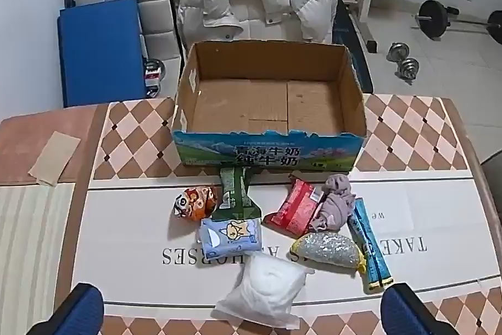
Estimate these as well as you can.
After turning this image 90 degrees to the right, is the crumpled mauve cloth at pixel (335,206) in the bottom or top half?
Bottom.
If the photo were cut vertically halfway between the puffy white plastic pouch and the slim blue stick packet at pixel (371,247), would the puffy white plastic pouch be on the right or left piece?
Left.
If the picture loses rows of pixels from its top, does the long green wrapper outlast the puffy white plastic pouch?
No.
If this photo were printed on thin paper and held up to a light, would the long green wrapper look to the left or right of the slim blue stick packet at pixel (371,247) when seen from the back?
Right.
